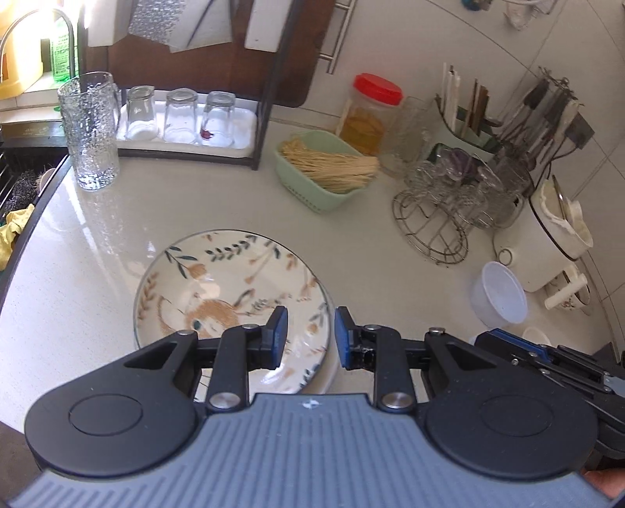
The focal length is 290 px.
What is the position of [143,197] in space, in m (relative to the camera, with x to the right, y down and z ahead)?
(-0.229, -0.065, 0.348)

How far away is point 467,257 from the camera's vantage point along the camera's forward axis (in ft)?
1.590

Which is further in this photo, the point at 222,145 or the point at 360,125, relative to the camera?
the point at 360,125

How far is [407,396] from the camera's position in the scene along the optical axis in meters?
0.060

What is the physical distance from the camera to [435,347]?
0.280 ft

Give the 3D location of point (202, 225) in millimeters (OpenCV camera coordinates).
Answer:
(-139, -26, 355)

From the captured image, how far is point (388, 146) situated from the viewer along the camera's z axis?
533 mm

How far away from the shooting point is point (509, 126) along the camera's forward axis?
50.2cm

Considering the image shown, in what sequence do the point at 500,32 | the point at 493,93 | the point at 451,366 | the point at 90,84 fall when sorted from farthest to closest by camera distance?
the point at 493,93, the point at 500,32, the point at 90,84, the point at 451,366

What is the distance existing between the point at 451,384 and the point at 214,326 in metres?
0.236

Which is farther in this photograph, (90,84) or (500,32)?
(500,32)

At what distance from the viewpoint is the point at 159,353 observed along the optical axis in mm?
81

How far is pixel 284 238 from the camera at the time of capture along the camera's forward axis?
38.3 centimetres

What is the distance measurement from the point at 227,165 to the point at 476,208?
1.419 ft

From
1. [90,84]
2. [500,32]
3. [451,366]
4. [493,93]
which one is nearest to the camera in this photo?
[451,366]

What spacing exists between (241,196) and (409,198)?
0.307 meters

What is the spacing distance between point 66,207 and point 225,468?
1.400 feet

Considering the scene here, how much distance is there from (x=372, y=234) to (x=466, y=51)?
428mm

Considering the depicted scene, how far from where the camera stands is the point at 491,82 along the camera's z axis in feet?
1.565

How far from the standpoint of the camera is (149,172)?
0.378 m

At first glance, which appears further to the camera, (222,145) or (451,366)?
(222,145)

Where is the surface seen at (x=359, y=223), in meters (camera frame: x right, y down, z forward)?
(0.073, -0.034, 0.447)

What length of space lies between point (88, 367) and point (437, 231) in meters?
0.547
